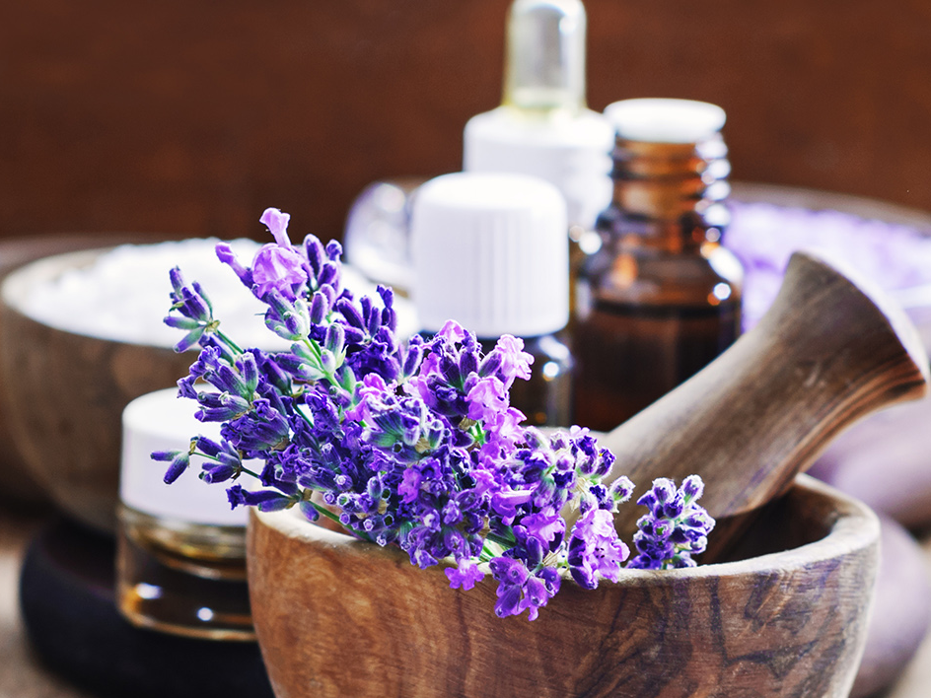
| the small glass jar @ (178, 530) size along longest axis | 4.5 cm |
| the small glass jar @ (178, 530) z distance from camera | 41.6 cm |
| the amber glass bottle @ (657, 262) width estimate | 2.6 cm |
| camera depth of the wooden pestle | 37.2 cm |
